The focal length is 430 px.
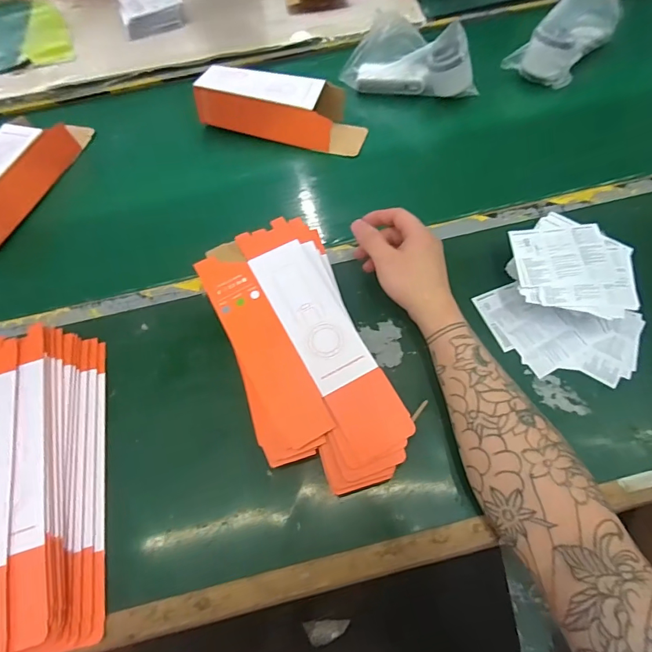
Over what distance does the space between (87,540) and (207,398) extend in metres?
0.163

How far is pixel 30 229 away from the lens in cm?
60.3

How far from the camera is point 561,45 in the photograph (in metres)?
0.612

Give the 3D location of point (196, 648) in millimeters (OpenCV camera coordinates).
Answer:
(-141, 356, 477)

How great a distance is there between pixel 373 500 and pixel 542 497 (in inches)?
5.76

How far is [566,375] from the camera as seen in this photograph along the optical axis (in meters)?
0.440

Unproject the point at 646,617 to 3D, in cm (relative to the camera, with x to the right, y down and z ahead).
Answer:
(19.1, 17.4, 25.3)

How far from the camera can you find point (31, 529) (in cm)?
37.4

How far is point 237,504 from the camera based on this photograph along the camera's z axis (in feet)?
1.371

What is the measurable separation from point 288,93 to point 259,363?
0.390 meters

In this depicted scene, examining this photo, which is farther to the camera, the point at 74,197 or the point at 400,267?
the point at 74,197

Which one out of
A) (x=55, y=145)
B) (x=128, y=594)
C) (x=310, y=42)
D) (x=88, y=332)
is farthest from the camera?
(x=310, y=42)

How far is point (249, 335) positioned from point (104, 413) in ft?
0.581

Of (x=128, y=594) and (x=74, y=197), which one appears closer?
(x=128, y=594)

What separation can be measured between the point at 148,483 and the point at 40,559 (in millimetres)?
98

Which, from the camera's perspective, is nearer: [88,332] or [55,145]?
[88,332]

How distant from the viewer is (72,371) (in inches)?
18.10

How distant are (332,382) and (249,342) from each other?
0.095m

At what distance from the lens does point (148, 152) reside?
2.161 feet

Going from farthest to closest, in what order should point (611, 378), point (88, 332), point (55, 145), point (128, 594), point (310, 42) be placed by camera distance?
point (310, 42)
point (55, 145)
point (88, 332)
point (611, 378)
point (128, 594)

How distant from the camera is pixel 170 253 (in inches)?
26.96

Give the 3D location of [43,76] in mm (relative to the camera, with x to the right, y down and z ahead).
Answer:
(-467, -414, 727)

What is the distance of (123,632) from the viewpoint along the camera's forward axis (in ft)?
1.223
